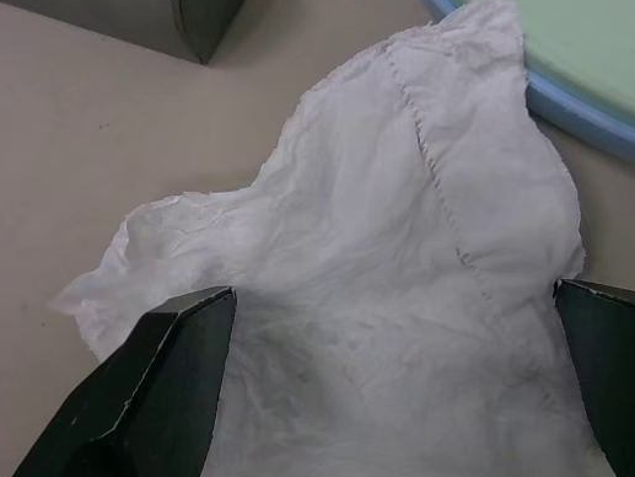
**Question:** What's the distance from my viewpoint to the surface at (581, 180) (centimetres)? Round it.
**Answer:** 11 centimetres

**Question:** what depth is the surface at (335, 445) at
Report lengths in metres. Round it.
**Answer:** 0.09 metres

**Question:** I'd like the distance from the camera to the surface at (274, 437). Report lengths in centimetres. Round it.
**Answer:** 10 centimetres

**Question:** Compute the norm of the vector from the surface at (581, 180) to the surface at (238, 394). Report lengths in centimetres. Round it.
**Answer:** 9 centimetres

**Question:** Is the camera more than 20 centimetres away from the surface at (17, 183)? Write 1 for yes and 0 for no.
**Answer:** 0

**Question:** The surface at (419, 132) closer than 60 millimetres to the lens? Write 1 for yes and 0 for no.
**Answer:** 0

